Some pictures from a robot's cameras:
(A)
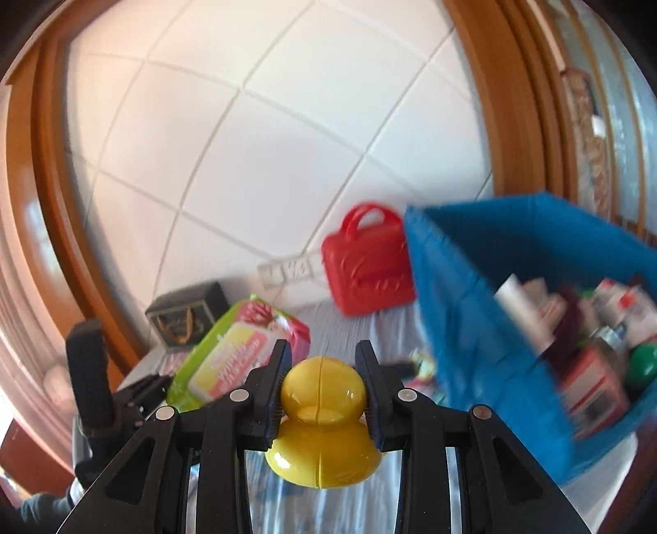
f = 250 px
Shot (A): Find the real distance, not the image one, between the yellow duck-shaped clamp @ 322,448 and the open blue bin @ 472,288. 0.213 m
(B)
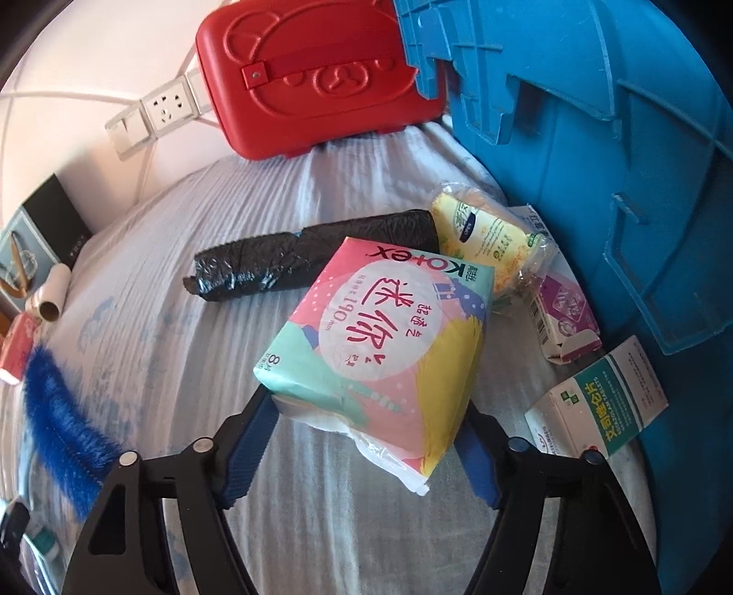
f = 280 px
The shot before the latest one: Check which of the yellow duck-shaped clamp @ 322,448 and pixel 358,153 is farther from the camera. pixel 358,153
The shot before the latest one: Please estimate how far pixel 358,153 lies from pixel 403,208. 0.221 m
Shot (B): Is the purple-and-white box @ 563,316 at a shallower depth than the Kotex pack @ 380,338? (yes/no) no
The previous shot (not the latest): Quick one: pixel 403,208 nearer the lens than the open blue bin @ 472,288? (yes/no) no
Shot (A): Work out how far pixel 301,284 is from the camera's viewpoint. 0.832 m
